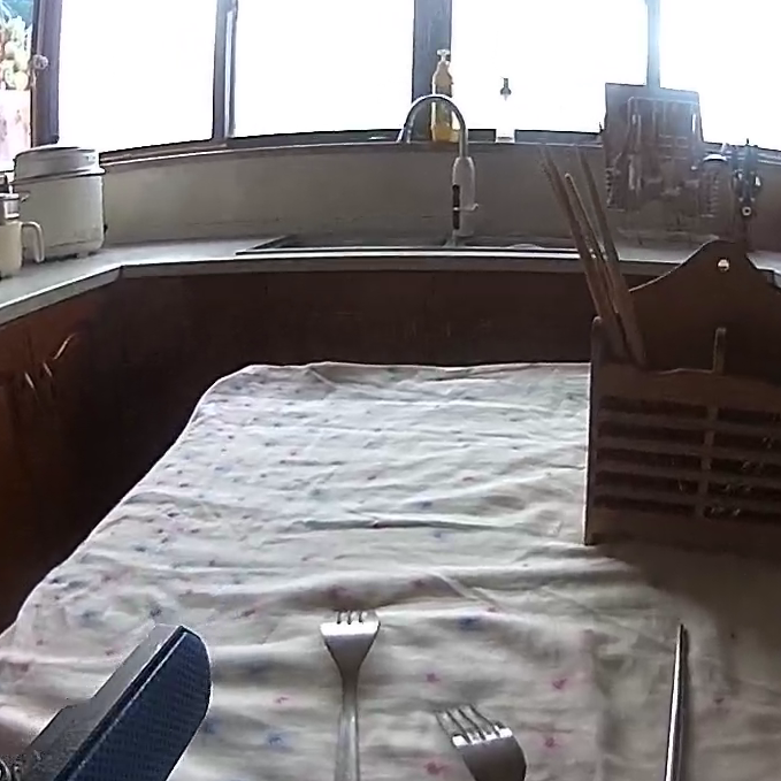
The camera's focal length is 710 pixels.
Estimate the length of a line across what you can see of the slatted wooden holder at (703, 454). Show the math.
Actual size ≈ 19.2 cm
Edges: (697, 549), (729, 243)
Apparent size = √((729 - 697)² + (549 - 243)²) = 308 px
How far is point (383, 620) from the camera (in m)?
0.351
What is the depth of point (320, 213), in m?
1.929
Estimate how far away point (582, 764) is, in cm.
26.1
